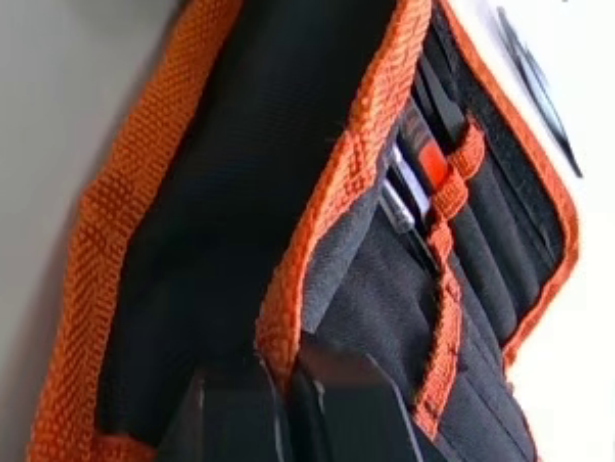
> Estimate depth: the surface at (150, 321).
108mm.
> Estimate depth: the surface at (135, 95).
132mm.
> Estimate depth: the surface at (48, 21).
122mm.
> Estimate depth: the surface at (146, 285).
112mm.
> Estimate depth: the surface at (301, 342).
92mm.
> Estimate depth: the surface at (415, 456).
69mm.
